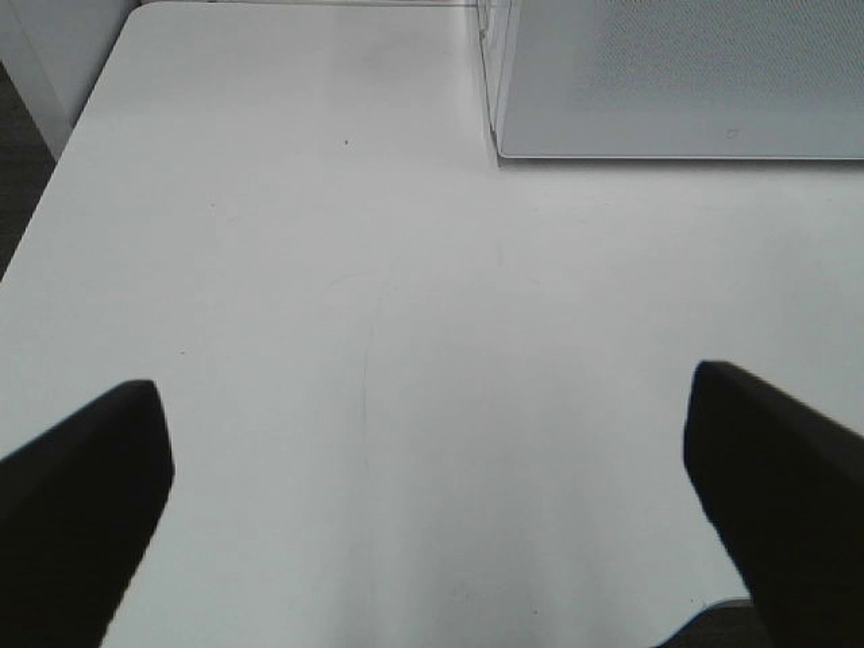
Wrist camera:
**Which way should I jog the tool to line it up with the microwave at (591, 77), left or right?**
right

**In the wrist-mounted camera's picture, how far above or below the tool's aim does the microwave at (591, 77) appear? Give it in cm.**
up: 4.7

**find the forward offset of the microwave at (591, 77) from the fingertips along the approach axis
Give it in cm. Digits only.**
40.1

